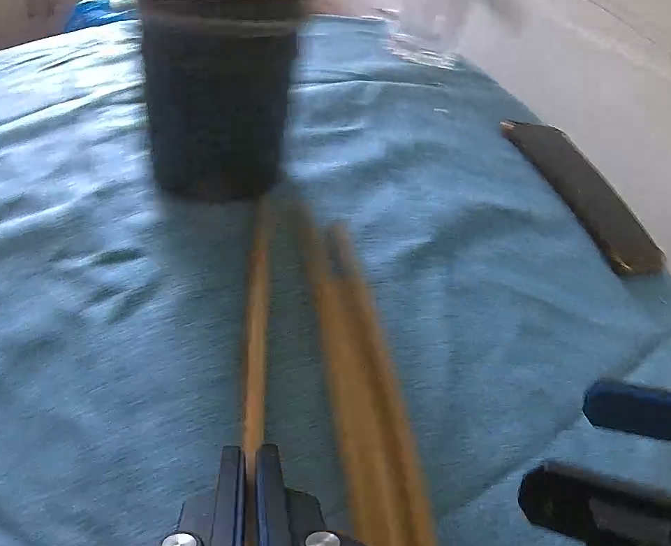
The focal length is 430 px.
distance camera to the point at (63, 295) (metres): 0.15
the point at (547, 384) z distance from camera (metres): 0.18
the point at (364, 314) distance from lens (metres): 0.17
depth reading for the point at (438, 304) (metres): 0.19
